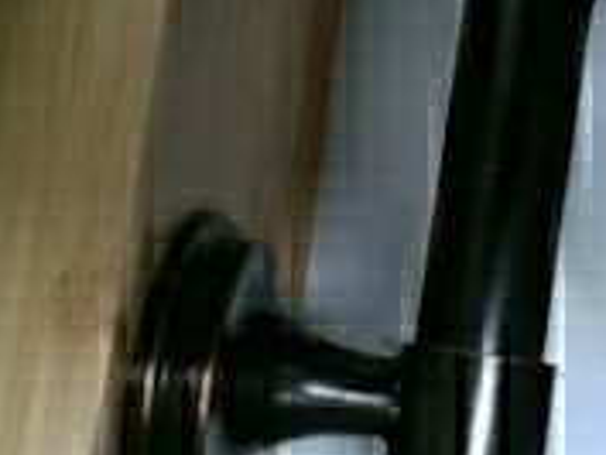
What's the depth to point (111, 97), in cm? Approximately 13.4cm.
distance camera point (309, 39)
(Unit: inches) Roughly 9.0in.
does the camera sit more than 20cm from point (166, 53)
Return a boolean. false
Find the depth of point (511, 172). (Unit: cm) Roughly 15.1cm.
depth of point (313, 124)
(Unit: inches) I'd say 9.6in.
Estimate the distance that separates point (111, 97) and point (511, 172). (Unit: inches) Straight line: 2.2in.
